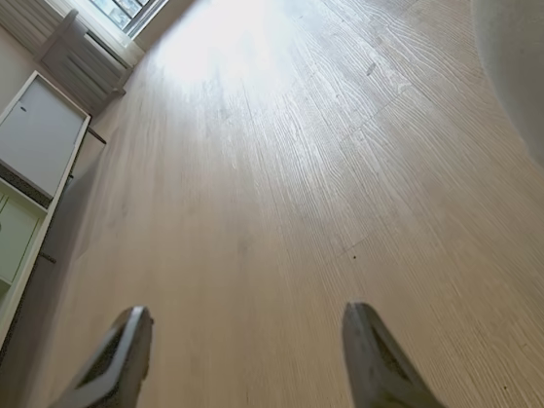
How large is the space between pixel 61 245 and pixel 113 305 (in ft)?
3.033

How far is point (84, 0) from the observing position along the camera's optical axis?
11.055 feet

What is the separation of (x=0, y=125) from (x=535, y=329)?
2102 millimetres

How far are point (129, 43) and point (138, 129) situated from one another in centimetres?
138.1

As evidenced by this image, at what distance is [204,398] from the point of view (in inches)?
33.10

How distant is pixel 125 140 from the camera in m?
2.462

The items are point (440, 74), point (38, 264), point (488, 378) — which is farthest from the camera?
point (38, 264)

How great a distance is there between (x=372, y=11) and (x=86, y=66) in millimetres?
2545

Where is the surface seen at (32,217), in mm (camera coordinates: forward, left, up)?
(1821, 932, -53)

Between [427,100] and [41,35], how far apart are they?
3.016m

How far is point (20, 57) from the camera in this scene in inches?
120.37

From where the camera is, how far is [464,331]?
1.945 ft

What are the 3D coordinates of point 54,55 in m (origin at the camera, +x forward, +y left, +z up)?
(3.222, 1.466, 0.999)

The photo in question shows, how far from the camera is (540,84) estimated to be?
0.346m

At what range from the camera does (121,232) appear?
1.683m

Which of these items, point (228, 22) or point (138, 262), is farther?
point (228, 22)

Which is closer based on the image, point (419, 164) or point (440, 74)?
point (419, 164)

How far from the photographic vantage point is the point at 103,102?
345.1 cm

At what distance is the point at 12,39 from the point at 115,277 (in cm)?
242.8

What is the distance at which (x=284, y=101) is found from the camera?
1374mm

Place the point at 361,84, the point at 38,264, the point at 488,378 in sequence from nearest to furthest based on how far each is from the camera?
1. the point at 488,378
2. the point at 361,84
3. the point at 38,264

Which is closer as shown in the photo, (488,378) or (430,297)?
(488,378)

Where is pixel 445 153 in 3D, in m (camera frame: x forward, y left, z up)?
(0.812, -0.281, 0.081)
